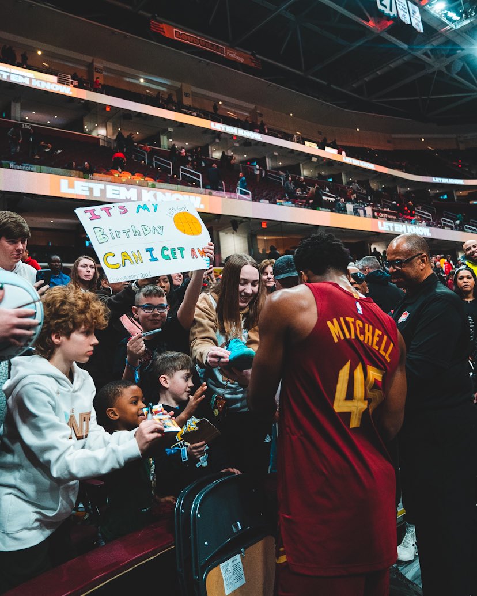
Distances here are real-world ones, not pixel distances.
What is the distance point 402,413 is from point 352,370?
1.27ft

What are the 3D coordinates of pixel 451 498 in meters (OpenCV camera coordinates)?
(0.94, 0.89, 1.84)

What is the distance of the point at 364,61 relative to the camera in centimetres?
2286

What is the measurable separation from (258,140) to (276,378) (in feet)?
64.8

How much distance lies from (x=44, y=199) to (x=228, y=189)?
7742 mm

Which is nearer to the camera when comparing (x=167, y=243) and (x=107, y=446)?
(x=107, y=446)

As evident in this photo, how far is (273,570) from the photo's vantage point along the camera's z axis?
1.66 metres

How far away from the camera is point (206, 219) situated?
16953mm

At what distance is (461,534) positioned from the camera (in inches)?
71.7

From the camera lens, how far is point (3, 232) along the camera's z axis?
2.58 metres

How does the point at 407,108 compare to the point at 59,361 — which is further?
the point at 407,108

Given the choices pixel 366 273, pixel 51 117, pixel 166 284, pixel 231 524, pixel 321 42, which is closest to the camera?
pixel 231 524

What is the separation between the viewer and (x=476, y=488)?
7.97ft

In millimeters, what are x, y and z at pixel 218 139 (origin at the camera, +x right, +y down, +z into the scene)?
(-1002, -7765, 20328)

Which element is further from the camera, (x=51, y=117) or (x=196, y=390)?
(x=51, y=117)

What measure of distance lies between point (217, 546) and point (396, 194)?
2738cm

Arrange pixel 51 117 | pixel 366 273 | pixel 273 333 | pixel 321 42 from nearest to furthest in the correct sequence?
1. pixel 273 333
2. pixel 366 273
3. pixel 51 117
4. pixel 321 42

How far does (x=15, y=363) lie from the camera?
4.74ft

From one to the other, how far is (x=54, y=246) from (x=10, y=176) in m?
3.91

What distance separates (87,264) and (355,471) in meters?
2.96

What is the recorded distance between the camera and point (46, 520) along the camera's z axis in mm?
1343

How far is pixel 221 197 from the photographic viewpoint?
15281mm

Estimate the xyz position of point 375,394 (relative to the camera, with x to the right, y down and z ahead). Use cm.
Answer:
(47, 33, 142)
